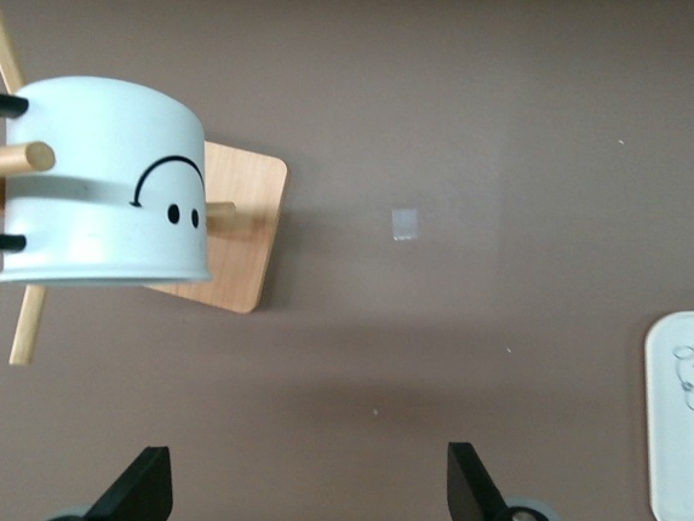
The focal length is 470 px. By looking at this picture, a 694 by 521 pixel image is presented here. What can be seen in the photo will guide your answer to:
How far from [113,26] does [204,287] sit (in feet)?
0.954

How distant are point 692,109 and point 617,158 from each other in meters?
0.078

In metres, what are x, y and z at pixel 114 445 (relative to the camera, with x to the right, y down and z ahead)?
(-0.255, 0.202, 0.500)

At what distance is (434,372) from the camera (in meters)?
0.467

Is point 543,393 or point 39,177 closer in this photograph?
point 39,177

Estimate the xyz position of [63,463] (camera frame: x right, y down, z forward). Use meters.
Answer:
(-0.316, 0.226, 0.506)

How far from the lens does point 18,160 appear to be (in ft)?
0.483

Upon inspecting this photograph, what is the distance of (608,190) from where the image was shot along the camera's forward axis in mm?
449

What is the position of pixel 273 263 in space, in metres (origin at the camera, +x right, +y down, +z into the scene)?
(-0.076, 0.003, 0.481)

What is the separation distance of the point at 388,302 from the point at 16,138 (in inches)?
13.41

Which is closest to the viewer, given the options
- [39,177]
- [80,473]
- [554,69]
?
[39,177]

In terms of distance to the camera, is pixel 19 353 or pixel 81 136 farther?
pixel 19 353

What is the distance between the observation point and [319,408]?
0.478m

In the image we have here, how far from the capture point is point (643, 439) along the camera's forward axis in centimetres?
44.9

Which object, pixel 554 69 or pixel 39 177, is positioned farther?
pixel 554 69

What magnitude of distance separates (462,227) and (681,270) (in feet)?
0.686

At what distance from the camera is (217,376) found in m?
0.488

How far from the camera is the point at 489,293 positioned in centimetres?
46.1

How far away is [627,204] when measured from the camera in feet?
1.469

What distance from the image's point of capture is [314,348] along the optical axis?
1.568 feet

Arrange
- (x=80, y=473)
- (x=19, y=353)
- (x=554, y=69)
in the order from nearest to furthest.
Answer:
1. (x=19, y=353)
2. (x=554, y=69)
3. (x=80, y=473)

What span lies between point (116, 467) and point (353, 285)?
329 millimetres

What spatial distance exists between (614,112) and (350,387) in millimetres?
368
